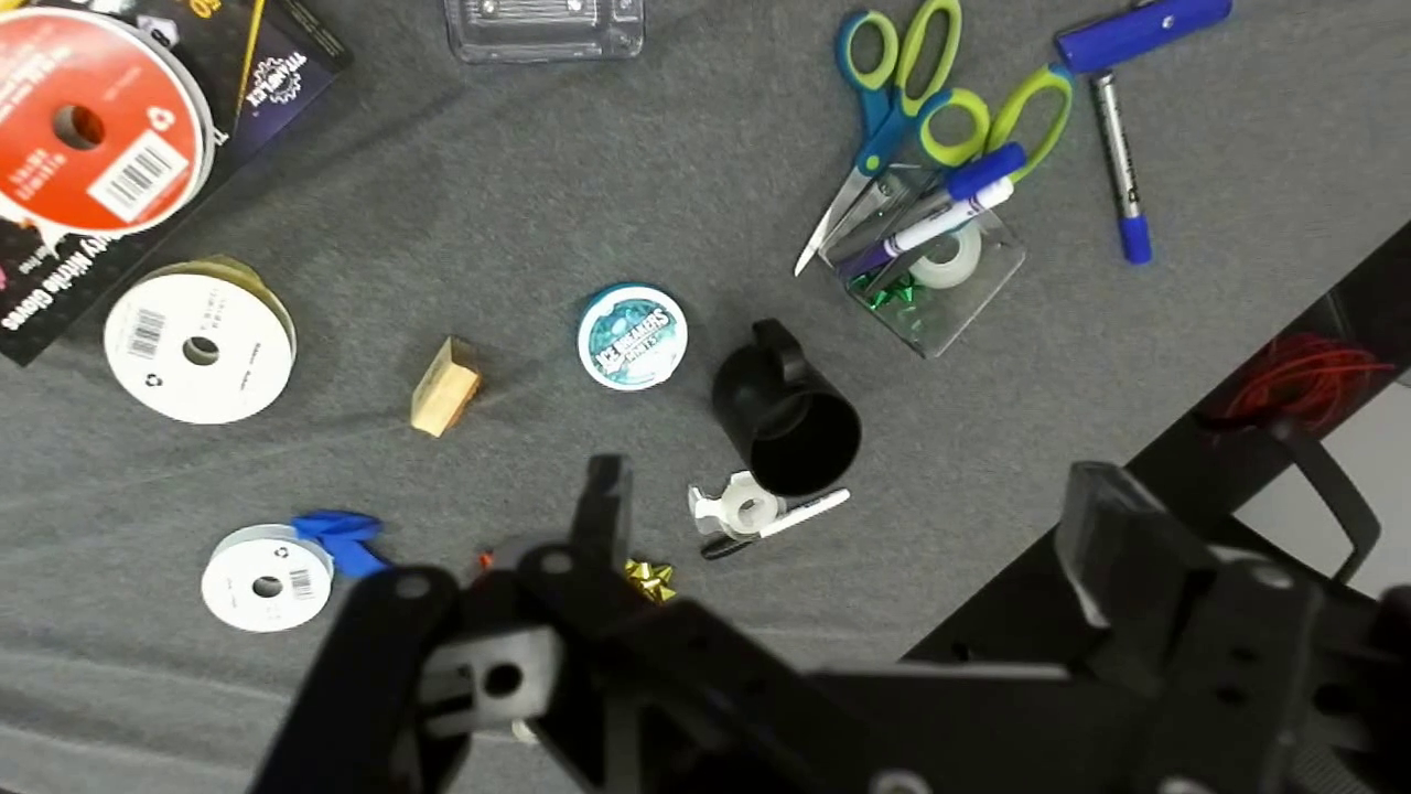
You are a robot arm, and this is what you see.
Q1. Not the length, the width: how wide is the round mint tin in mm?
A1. 77 millimeters.

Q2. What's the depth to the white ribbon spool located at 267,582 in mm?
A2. 584 millimeters.

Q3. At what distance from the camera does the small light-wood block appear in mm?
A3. 513 millimeters.

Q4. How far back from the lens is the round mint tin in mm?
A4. 562 millimeters.

